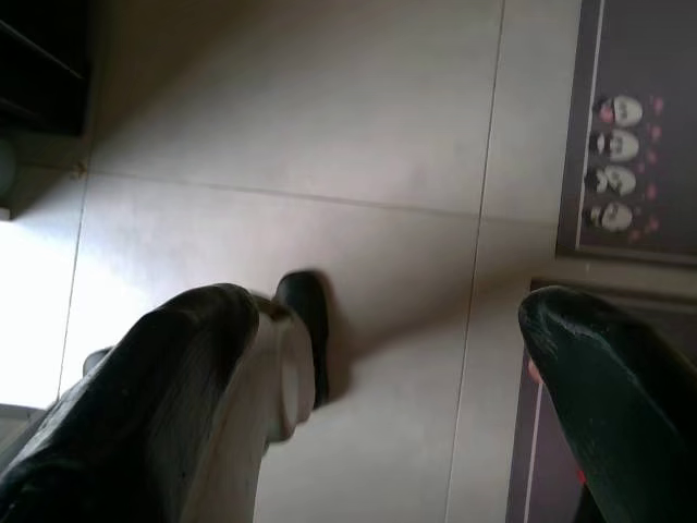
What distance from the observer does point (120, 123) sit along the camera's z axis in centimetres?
64.8

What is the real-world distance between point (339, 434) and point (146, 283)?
35.6cm

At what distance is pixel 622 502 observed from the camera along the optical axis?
7.1cm

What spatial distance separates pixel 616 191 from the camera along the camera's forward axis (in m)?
0.60

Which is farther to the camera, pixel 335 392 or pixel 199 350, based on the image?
pixel 335 392

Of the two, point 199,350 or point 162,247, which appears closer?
point 199,350

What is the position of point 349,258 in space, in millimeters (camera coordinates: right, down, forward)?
(1, 4, 627)

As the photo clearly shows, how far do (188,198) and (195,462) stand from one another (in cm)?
61.3

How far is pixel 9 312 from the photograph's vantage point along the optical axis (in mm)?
652

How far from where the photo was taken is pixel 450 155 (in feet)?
2.06

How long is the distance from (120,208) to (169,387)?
0.67 m

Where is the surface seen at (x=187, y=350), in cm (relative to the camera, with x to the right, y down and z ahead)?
(-2.5, 1.5, 6.9)

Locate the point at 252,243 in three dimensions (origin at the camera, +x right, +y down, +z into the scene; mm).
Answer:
(-139, -18, 632)

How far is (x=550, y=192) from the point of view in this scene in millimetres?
619

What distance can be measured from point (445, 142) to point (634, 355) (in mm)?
597

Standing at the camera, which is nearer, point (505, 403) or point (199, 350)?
point (199, 350)

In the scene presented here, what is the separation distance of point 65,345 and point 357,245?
1.512 feet

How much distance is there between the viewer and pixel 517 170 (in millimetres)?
626

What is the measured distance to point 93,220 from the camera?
64.6cm

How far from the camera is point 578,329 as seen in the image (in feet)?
0.25

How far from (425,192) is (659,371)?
0.57 meters
